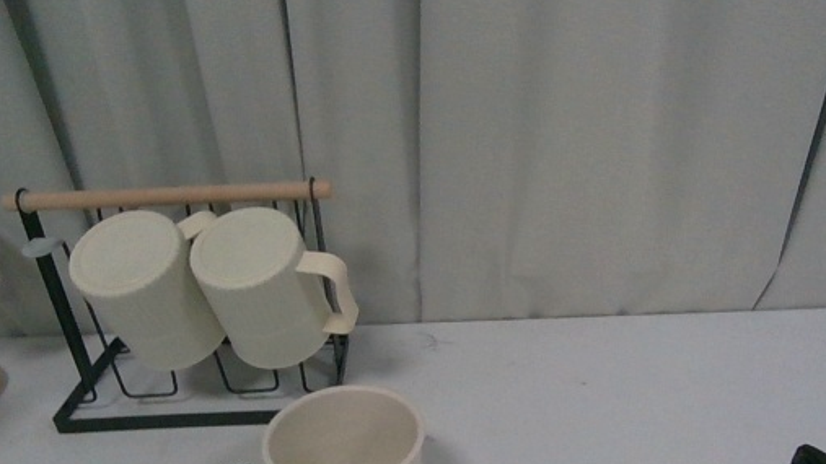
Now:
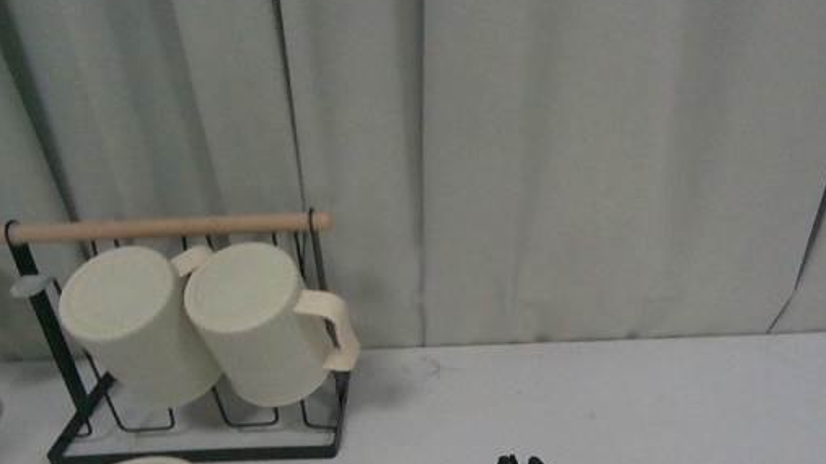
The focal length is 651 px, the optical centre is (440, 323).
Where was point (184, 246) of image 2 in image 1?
[189, 213]
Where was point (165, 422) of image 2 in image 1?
[168, 388]
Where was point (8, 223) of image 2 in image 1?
[19, 191]
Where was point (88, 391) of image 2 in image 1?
[94, 361]
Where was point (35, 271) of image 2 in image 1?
[43, 236]
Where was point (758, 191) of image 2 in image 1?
[741, 167]
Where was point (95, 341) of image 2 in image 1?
[103, 297]
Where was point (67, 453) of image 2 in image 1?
[72, 417]
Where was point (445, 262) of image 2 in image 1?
[440, 237]
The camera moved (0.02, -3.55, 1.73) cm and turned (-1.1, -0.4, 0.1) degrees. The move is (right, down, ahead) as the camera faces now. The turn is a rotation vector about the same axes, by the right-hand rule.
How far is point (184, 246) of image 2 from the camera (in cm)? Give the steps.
In image 1: (189, 213)
Lens distortion: small
Without the rotation = (189, 213) rotated by (1.1, 0.4, -0.1) degrees = (193, 201)
Parallax in y = 201 − 246 = -45 px
Pixels from centre = 201 − 323 = -122 px
Depth = (focal length × move down − pixels from centre × move ahead) ÷ parallax = (651 × (-3.55) − (-122) × 1.73) ÷ (-45) = (-2311.05 − (-211.06)) ÷ (-45) = -2099.99 ÷ (-45) = 46.7 cm
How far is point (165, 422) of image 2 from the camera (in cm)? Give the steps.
In image 1: (168, 388)
Lens distortion: small
Without the rotation = (168, 388) rotated by (1.1, 0.4, -0.1) degrees = (174, 376)
Parallax in y = 376 − 422 = -46 px
Pixels from centre = 376 − 323 = 53 px
Depth = (focal length × move down − pixels from centre × move ahead) ÷ parallax = (651 × (-3.55) − 53 × 1.73) ÷ (-46) = (-2311.05 − 91.69) ÷ (-46) = -2402.74 ÷ (-46) = 52.2 cm
